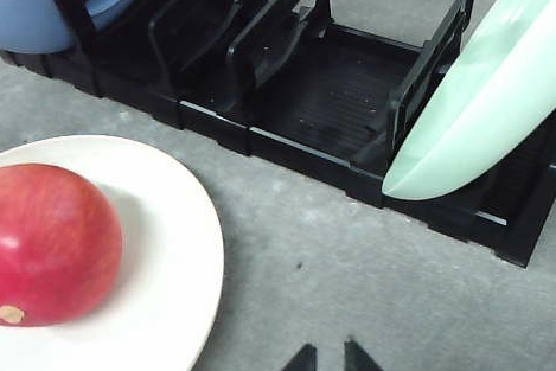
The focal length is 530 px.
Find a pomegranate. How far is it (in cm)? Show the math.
Location: (30, 231)
Opposite edges: (31, 164), (31, 325)
Size in pixels = 325 - 164 = 161 px
Actual size ≈ 7.3 cm
Distance from the camera = focal length * actual size / size in pixels = 530 * 7.3 / 161 = 24.0 cm
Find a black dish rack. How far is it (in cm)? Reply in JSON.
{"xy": [301, 91], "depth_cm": 35.7}
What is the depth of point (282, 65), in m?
0.35
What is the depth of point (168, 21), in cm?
29.9
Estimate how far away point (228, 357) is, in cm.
26.9
